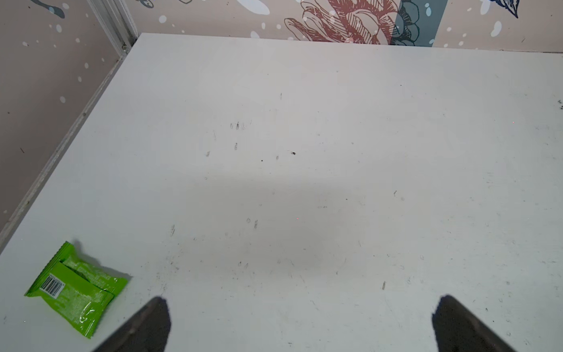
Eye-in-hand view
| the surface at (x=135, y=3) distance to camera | 52.6 centimetres |
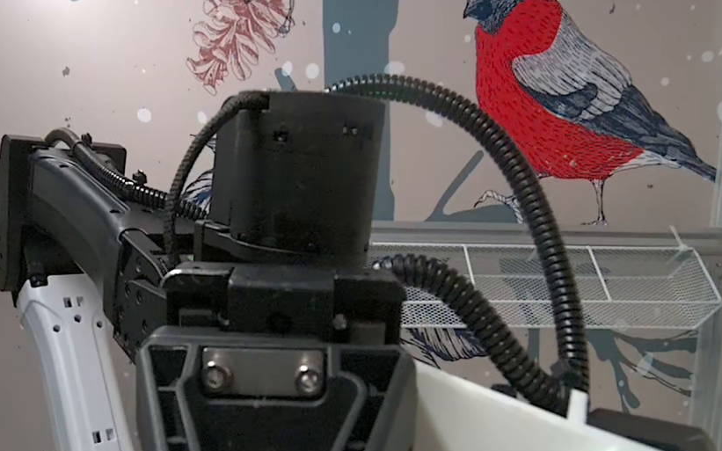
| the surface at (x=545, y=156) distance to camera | 83.1 centimetres |
